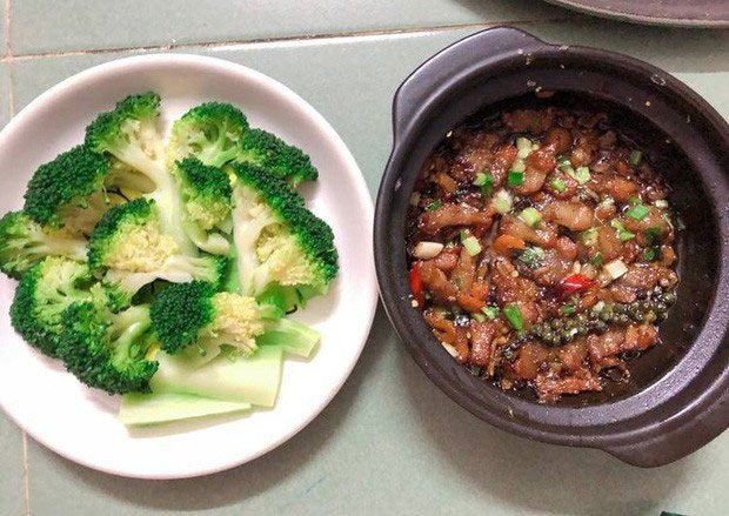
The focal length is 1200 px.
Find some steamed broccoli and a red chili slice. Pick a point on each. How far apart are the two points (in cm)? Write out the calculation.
Steamed broccoli: pixel (220, 322), depth ≈ 58.5 cm
Red chili slice: pixel (417, 285), depth ≈ 58.6 cm
Difference in the image plane ≈ 9.8 cm
Depth difference = 58.6 - 58.5 = 0.1 cm
Straight-line distance = sqrt(difference in the image plane^2 + depth difference^2) = sqrt(9.8^2 + 0.1^2) = 9.8 cm
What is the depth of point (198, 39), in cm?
63.6
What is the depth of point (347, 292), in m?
0.616
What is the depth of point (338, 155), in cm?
60.5
